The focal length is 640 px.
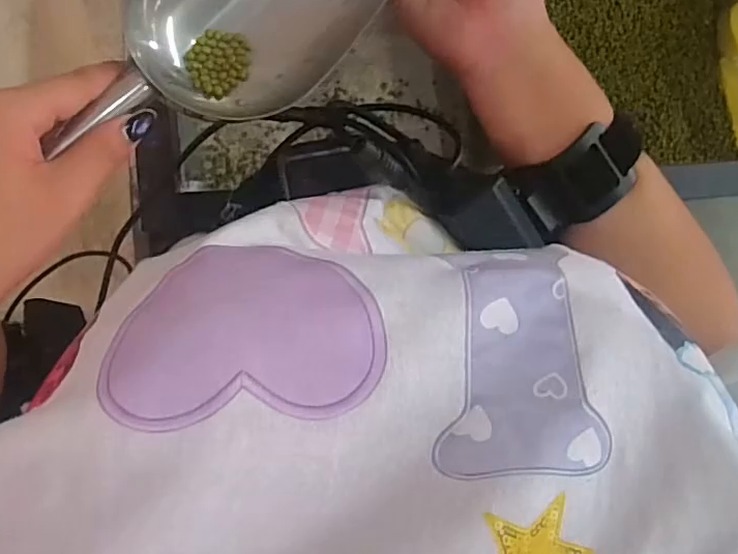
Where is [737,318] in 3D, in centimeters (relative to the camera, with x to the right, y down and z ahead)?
(19.8, 2.8, 29.9)

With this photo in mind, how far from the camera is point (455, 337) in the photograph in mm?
183

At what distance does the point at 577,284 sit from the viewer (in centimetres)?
19.3

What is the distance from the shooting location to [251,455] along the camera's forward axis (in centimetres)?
16.2

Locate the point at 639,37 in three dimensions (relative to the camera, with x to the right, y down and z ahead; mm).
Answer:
(290, -231, 585)

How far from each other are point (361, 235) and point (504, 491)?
0.12m

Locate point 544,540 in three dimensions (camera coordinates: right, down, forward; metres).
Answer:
(0.048, 0.069, 0.153)

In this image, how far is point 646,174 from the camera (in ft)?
0.97

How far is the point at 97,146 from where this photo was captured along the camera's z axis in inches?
9.03

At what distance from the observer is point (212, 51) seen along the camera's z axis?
0.927 ft

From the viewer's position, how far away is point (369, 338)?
18.1 centimetres

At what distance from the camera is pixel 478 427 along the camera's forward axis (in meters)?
0.17

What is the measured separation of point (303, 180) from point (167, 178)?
0.554 ft

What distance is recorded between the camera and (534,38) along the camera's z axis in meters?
0.28

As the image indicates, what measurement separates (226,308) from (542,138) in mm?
178
